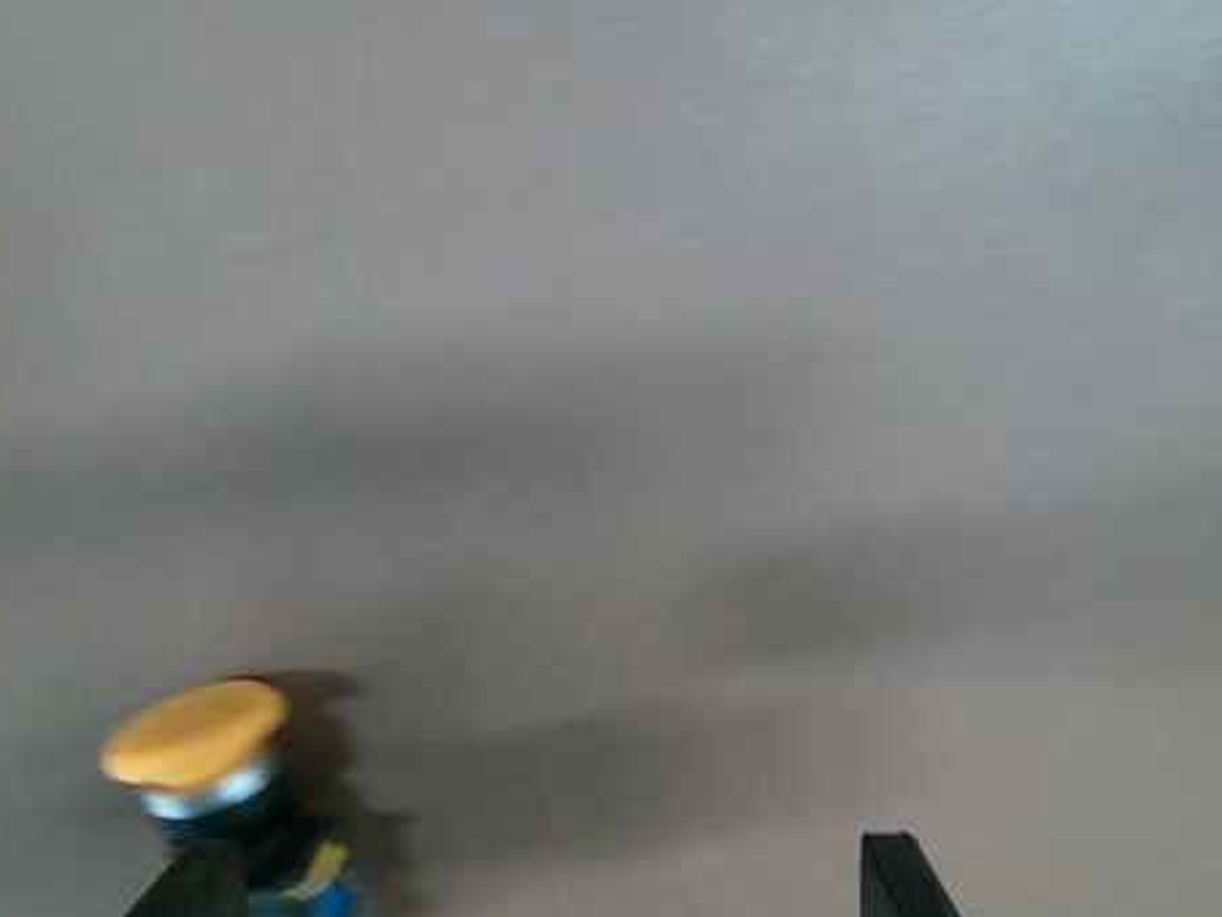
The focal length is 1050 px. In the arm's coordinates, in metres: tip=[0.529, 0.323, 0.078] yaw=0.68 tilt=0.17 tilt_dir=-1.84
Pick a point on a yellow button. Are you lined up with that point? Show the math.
Yellow button: at (193, 739)
Going straight down, the gripper lands at: (620, 658)
Offset right in the image: about -0.091 m
Offset up in the image: about -0.011 m
Image right, in the arm's axes = (cos(yaw), sin(yaw)) = (cos(0.68), sin(0.68)) = (0.778, 0.629)
Image up, in the arm's axes = (-sin(yaw), cos(yaw)) = (-0.629, 0.778)
Move = offset right * image right + offset up * image up = -0.091 * (0.778, 0.629) + (-0.011) * (-0.629, 0.778) = (-0.064, -0.066) m
New position = tip + move = (0.529, 0.323) + (-0.064, -0.066) = (0.465, 0.257) m
Distance to move = sqrt((-0.064)^2 + (-0.066)^2) = 0.092 m
Lined up (within 0.02 m)? 0.092 >= 0.02, so no
